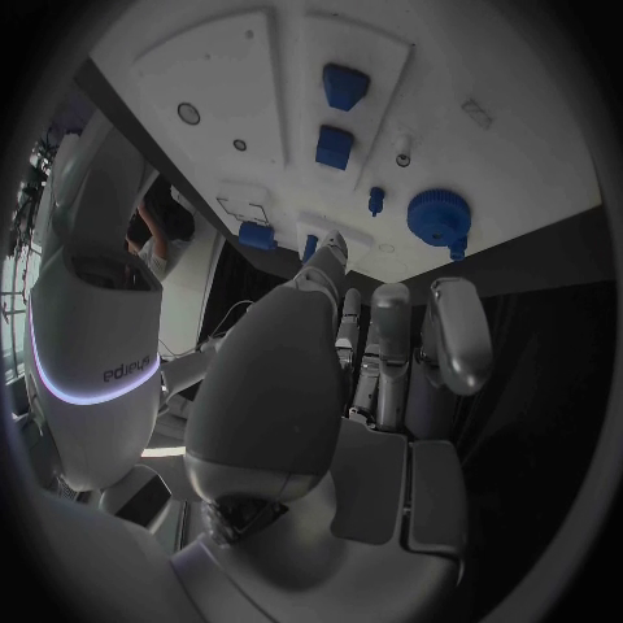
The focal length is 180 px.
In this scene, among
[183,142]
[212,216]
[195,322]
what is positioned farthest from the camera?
[195,322]

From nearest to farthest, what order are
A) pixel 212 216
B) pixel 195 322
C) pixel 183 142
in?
1. pixel 183 142
2. pixel 212 216
3. pixel 195 322

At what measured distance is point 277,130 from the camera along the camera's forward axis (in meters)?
0.10

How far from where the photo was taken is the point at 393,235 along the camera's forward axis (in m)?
0.21

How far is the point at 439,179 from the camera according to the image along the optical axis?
105 millimetres

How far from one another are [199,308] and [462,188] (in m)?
1.92

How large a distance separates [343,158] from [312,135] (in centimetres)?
3.0

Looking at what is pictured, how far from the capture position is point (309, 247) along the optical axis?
24.6cm

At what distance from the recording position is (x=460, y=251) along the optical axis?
0.468 feet

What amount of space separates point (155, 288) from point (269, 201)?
0.877ft

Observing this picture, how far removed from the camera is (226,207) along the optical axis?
0.21 meters

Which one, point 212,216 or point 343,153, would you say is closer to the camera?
point 343,153

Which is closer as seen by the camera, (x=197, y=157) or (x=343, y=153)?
(x=343, y=153)

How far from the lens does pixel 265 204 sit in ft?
0.67

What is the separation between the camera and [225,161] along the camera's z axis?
5.66 inches

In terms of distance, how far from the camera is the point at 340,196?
0.17 meters

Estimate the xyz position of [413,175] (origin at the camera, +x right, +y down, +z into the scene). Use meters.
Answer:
(0.079, -0.088, 0.115)

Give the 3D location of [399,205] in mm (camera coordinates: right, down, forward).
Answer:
(84, -85, 154)

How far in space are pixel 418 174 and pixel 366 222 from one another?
3.70 inches

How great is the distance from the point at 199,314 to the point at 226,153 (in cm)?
178.5

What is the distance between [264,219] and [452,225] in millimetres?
223

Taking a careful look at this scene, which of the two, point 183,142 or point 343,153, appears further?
point 183,142

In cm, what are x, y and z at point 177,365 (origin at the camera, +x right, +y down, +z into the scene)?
(-45.1, 13.9, 47.1)
